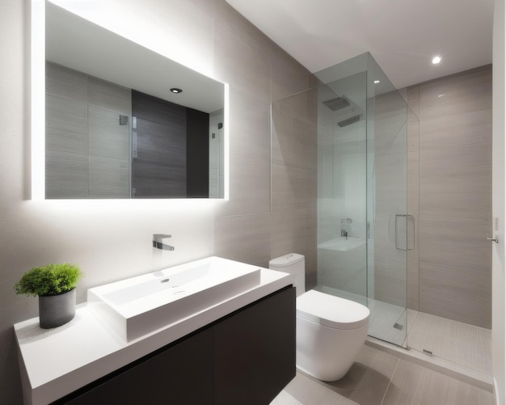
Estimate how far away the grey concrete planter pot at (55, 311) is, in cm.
87.4
